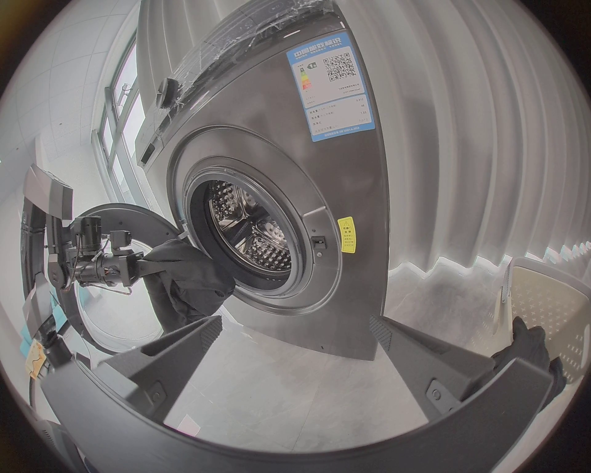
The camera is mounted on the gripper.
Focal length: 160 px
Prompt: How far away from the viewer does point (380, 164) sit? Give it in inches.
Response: Somewhere near 5.7 in.

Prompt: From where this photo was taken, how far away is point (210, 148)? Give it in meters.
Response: Approximately 0.221 m.

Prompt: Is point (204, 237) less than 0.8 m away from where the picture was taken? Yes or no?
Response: yes

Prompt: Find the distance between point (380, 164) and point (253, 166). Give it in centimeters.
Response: Straight line: 16.5 cm.

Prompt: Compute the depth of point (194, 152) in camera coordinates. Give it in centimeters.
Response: 23.9 cm, roughly.

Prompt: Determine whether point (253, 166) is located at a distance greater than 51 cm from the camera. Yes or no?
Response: no

